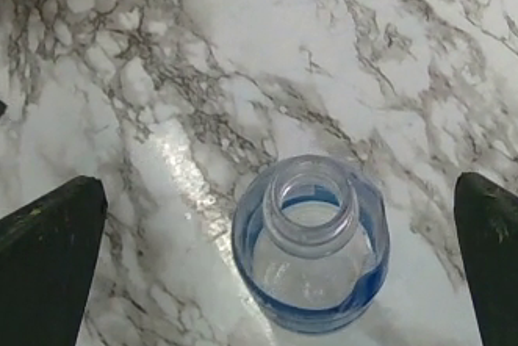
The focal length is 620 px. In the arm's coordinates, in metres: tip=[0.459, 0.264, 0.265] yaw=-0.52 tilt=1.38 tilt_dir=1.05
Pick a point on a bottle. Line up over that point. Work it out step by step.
Bottle: at (309, 224)
Going straight down, the gripper lands at: (282, 262)
Offset right in the image ≈ 0.009 m
Offset up in the image ≈ 0.009 m
Image right, in the arm's axes = (cos(yaw), sin(yaw)) = (cos(-0.52), sin(-0.52)) = (0.868, -0.497)
Image up, in the arm's axes = (-sin(yaw), cos(yaw)) = (0.497, 0.868)
Move = offset right × image right + offset up × image up = 0.009 × (0.868, -0.497) + 0.009 × (0.497, 0.868) = (0.012, 0.003) m
Goal = tip + move = (0.459, 0.264) + (0.012, 0.003) = (0.471, 0.267) m
Length of the move = √(0.012² + 0.003²) = 0.012 m
Lined up to begin with (within 0.02 m)? 0.012 < 0.02, so yes
